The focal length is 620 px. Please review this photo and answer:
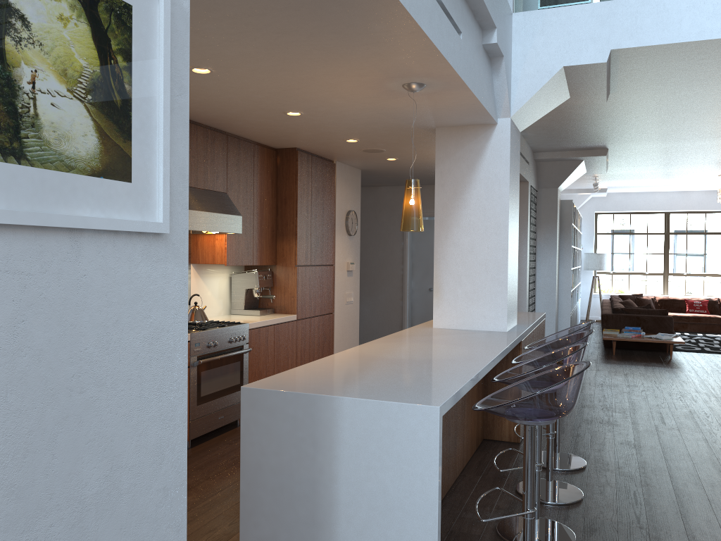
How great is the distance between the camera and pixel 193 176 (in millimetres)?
4949

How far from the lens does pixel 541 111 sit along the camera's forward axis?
17.6 ft

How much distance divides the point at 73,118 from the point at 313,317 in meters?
5.58

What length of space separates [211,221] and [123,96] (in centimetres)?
388

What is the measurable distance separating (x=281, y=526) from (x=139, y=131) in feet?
6.75

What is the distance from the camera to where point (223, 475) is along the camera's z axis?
4.09 metres

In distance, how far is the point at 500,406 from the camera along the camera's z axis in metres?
2.47

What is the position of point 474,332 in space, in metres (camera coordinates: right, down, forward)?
(0.89, 0.48, 4.88)

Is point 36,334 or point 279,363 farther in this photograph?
point 279,363

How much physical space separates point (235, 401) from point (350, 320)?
252 cm

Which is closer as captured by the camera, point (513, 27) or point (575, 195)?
point (513, 27)

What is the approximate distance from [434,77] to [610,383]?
499cm

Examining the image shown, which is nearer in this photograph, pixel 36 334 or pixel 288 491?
pixel 36 334

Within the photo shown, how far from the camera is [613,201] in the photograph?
14521 mm

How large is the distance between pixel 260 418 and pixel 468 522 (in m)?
1.43

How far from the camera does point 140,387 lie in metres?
1.18

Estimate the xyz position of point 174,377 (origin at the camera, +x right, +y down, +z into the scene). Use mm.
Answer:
(-379, 218, 1277)

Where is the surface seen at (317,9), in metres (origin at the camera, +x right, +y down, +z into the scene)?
(-0.19, -1.12, 2.69)

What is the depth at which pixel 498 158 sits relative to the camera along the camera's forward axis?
16.2 feet

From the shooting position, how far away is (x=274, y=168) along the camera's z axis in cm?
615

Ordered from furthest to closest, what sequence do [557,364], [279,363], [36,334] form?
[279,363] > [557,364] > [36,334]

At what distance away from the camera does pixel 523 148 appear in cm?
804

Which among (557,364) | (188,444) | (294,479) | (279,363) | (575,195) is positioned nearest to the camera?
(294,479)
